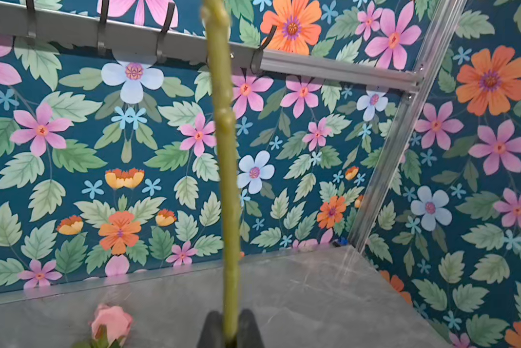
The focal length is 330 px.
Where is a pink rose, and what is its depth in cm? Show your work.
Pixel: (113, 317)
Opposite edges: (94, 318), (129, 330)
Size in pixels = sqrt((129 - 94)^2 + (330 - 318)^2) = 37 px
Real size ≈ 5.1 cm
Distance = focal length * real size / size in pixels = 330 * 5.1 / 37 = 45.5 cm
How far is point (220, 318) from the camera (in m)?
0.090
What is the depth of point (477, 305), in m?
0.643
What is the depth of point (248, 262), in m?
0.694
